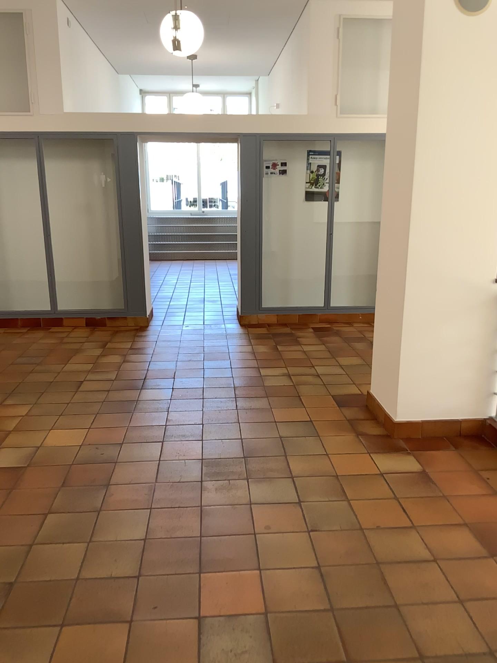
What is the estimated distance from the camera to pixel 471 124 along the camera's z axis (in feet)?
10.3

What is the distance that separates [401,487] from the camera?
9.66ft

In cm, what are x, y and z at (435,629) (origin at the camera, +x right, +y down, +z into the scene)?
(69, 111, 201)

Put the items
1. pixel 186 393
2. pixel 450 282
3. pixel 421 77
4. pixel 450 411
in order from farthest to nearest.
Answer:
pixel 186 393
pixel 450 411
pixel 450 282
pixel 421 77

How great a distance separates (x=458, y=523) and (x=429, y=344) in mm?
1169

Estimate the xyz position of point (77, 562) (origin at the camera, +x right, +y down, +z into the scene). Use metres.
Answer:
(-0.73, 1.02, 2.35)

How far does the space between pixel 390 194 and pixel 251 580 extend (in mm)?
2299

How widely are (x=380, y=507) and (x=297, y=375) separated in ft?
6.48

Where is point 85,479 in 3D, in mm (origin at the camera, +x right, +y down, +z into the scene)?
(-887, 848, 3008)

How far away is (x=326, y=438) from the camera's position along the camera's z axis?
11.6ft

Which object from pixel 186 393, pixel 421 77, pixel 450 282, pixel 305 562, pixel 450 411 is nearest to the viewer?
pixel 305 562

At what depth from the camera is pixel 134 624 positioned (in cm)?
203

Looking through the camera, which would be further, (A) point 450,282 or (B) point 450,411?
(B) point 450,411

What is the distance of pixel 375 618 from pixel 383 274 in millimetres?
2114

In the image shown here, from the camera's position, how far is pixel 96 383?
14.5ft

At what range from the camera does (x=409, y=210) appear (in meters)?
3.23

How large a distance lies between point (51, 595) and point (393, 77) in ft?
10.8

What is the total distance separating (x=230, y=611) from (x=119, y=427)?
1790 millimetres

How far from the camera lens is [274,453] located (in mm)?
3320

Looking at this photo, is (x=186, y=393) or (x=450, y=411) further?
(x=186, y=393)

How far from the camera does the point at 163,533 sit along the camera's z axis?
254 cm

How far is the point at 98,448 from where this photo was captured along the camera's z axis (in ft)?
11.0

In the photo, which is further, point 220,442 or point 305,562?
point 220,442
